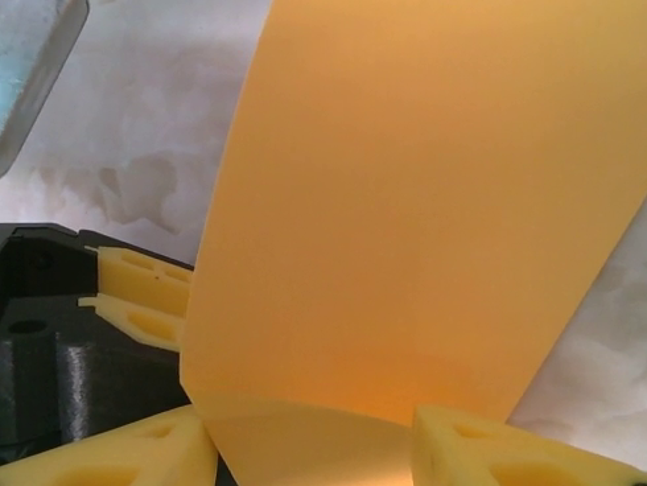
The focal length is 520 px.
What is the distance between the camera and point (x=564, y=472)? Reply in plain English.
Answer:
Maybe 0.069 m.
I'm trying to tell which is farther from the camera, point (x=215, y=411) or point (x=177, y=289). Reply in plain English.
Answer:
Point (x=177, y=289) is more distant.
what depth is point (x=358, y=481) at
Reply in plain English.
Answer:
Looks like 0.102 m.
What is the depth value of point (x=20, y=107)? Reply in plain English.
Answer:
It's 0.077 m away.
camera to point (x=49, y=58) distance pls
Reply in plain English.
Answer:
That's 0.077 m.
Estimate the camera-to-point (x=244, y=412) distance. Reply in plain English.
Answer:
The depth is 0.091 m.
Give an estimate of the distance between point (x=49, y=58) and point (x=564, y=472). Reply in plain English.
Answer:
They're about 0.094 m apart.
